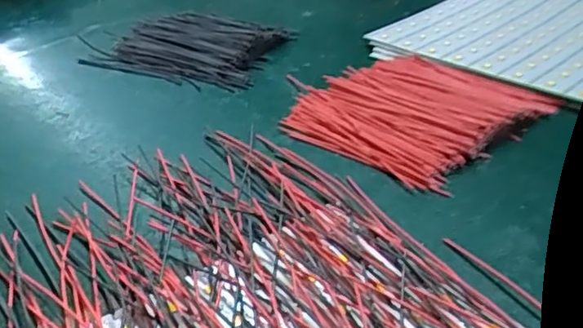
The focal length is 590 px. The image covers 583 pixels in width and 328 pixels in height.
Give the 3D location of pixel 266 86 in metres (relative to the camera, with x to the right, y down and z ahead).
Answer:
(-0.019, -0.060, 0.452)

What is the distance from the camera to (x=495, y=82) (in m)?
0.414

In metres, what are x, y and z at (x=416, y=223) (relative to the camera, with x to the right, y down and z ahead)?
(0.064, 0.030, 0.301)

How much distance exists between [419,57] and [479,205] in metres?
0.173

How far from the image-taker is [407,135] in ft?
1.175

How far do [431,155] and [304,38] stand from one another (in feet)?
0.764

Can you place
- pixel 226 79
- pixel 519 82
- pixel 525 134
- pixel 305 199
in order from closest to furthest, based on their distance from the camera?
pixel 305 199
pixel 525 134
pixel 519 82
pixel 226 79

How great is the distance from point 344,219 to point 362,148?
0.071 m

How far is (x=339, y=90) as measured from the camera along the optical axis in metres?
0.408

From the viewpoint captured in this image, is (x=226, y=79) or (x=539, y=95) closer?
(x=539, y=95)

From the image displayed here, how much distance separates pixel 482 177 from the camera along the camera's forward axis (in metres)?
0.331

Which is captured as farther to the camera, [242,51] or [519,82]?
[242,51]

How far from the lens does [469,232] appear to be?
291 mm

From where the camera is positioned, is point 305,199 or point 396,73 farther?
point 396,73

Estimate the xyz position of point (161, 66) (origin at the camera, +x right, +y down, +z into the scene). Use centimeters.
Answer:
(-10.8, -8.1, 48.9)

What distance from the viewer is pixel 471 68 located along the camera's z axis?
0.432m

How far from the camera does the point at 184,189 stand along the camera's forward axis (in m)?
0.334

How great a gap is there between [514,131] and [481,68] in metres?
0.088

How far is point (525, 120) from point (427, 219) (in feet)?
0.363

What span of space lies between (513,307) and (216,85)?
0.287 meters

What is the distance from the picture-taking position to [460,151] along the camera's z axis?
336mm

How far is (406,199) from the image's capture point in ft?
1.055

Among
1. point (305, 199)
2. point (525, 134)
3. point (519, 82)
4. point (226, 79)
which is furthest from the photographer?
point (226, 79)
